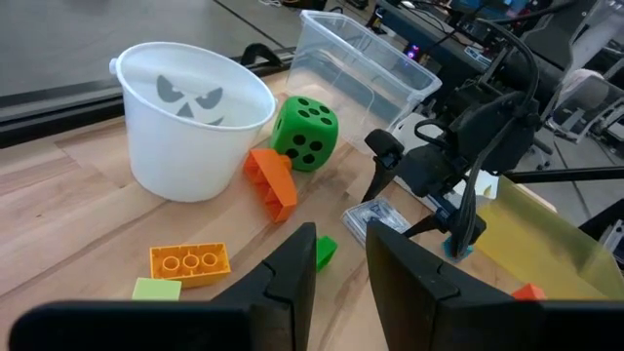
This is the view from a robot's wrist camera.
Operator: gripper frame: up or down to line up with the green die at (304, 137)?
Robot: In the gripper's frame, the vertical direction toward the green die at (304, 137) is down.
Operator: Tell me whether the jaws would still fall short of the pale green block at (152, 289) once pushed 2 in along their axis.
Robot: Yes
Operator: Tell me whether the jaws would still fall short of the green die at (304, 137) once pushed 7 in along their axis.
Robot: Yes
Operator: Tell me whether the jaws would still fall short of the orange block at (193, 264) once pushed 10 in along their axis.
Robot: No
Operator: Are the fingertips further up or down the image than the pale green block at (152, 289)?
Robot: The fingertips are further up in the image.
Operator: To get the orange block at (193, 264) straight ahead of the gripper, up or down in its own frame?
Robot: To aim directly at the orange block at (193, 264), the end effector must shift, in its own frame, down.
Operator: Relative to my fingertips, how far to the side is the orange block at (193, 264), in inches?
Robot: About 4.6 in to the left.
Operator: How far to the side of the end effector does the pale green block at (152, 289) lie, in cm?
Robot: Roughly 13.3 cm to the left for the pale green block at (152, 289).
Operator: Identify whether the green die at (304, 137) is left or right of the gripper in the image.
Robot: For the green die at (304, 137), it's left.
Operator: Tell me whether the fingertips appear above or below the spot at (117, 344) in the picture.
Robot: In the picture, the fingertips are above the spot at (117, 344).
